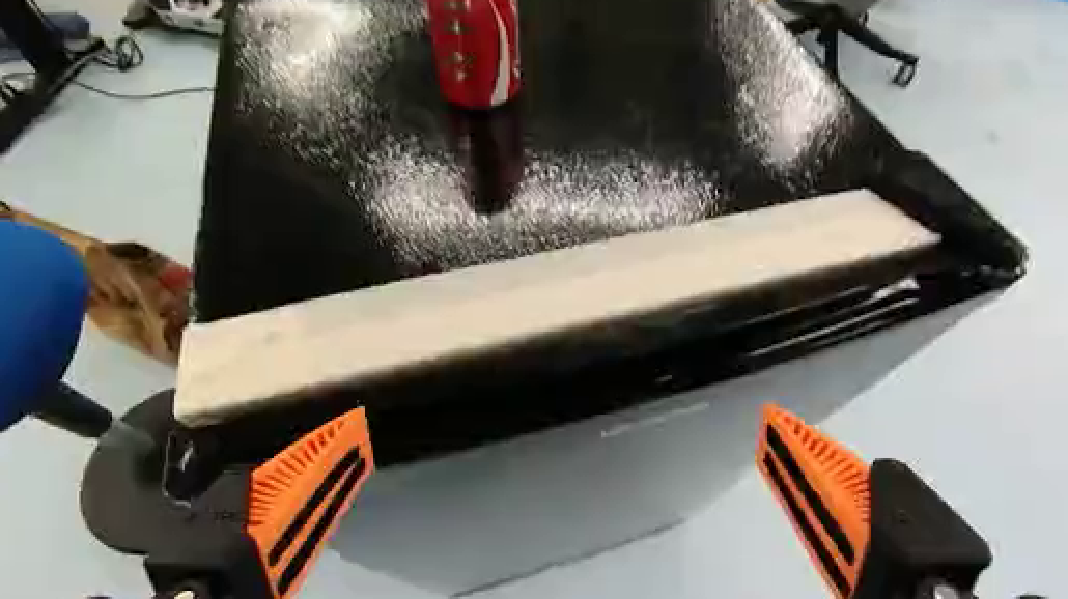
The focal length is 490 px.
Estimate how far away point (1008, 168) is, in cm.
157.1
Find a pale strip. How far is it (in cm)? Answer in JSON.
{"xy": [245, 363], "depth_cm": 24.1}
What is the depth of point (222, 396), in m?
0.232
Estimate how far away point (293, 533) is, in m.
0.131
